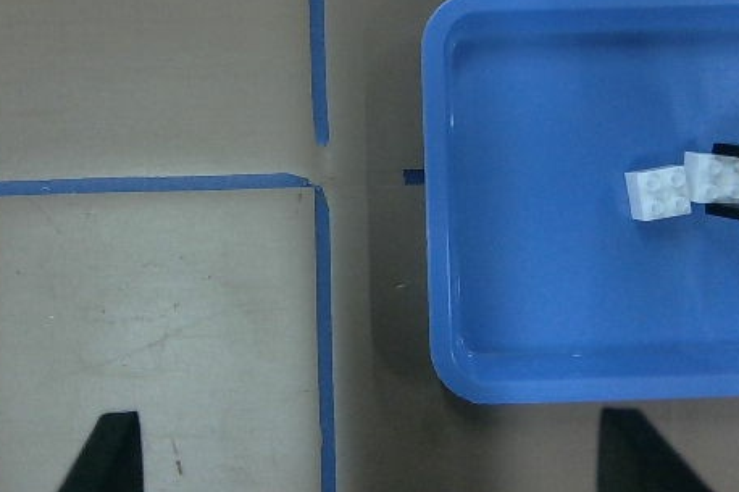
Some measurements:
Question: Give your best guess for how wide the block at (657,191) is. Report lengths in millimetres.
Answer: 38 mm, roughly.

